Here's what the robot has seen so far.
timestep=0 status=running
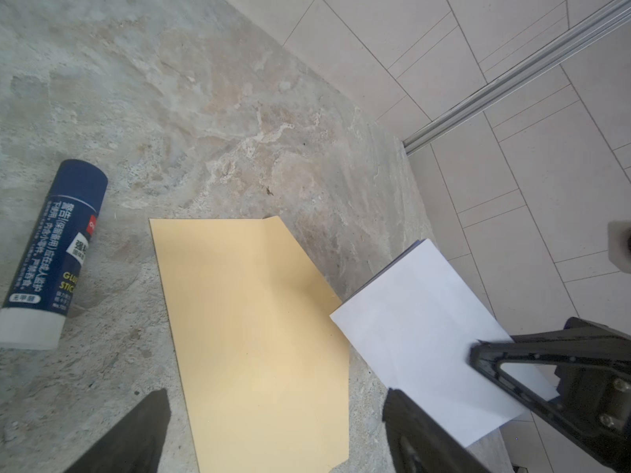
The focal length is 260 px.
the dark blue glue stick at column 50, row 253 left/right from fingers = left by 11.0 centimetres
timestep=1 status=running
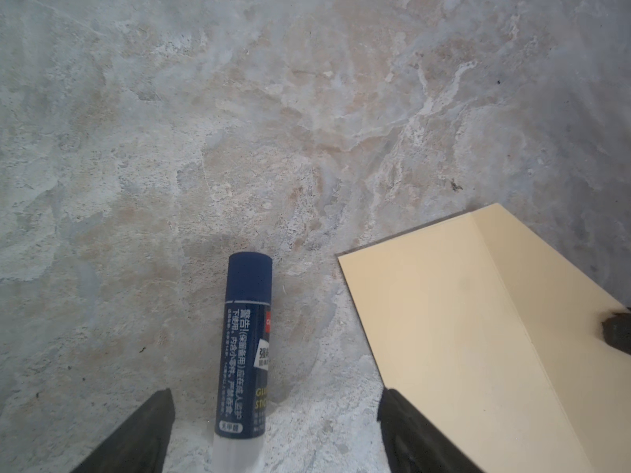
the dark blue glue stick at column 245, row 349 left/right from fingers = left by 1.4 centimetres
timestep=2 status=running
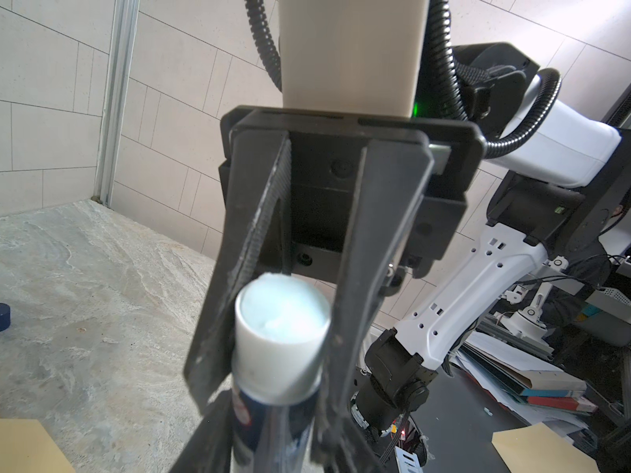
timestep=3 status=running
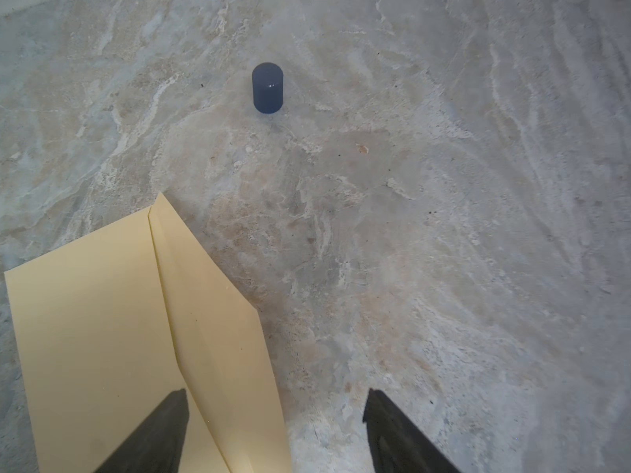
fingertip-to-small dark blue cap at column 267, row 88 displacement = left by 0.5 centimetres, up by 10.2 centimetres and forward by 17.9 centimetres
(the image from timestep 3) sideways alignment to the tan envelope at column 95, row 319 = left by 12.1 centimetres
